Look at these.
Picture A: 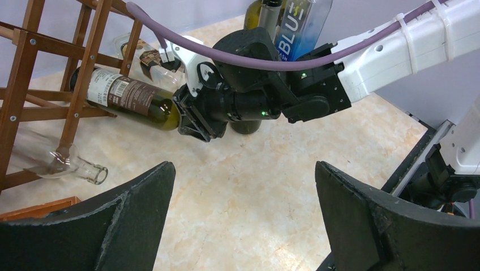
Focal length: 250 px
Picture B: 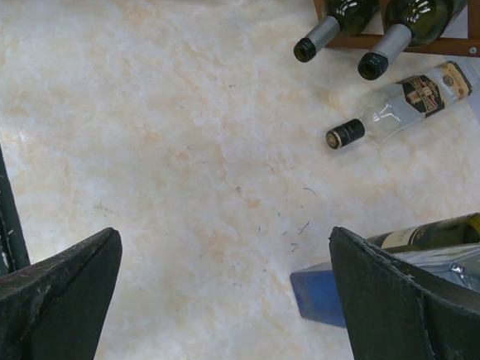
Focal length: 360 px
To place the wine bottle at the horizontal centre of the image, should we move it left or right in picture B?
left

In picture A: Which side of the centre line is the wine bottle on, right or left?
left

